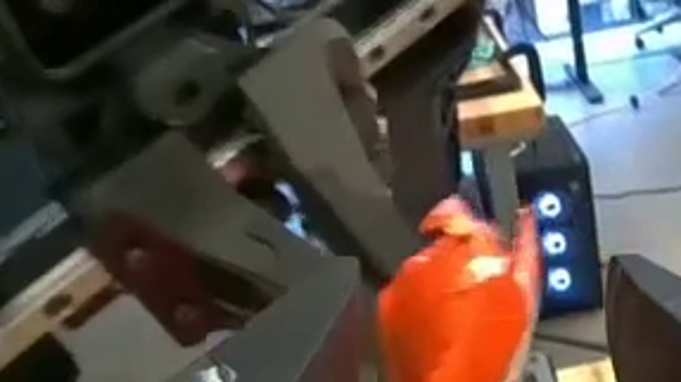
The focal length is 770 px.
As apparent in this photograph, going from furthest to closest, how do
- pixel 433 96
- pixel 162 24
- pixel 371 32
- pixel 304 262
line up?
pixel 433 96 → pixel 371 32 → pixel 162 24 → pixel 304 262

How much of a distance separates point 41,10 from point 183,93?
0.04 m

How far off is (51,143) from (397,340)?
10.9 centimetres

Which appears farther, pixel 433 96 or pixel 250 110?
pixel 433 96

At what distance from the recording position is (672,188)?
9.211 feet

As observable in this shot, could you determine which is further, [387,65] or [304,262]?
[387,65]

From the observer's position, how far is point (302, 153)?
17.0cm

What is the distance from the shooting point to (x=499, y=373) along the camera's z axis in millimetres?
107

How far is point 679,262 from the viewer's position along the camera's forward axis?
7.704 feet

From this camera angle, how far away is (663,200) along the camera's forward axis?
2.75 meters

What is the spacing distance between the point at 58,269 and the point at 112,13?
0.194 ft

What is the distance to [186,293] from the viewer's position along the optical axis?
181 millimetres

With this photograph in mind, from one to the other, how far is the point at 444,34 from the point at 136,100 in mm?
89

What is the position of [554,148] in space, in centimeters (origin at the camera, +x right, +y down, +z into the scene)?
(60.6, -12.1, 213.0)

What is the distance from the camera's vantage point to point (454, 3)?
21.4 centimetres

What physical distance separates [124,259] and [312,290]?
9.0 centimetres

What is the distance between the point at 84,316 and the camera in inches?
7.42

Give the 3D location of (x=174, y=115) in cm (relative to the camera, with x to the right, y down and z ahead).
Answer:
(-3.8, -1.8, 18.4)

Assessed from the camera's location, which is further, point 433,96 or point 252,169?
point 433,96

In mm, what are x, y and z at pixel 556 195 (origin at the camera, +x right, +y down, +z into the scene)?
(587, 12, 2040)

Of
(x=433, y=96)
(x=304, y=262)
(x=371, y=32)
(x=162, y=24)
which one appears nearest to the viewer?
(x=304, y=262)

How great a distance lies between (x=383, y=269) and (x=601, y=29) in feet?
15.28

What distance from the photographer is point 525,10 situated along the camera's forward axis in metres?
4.45
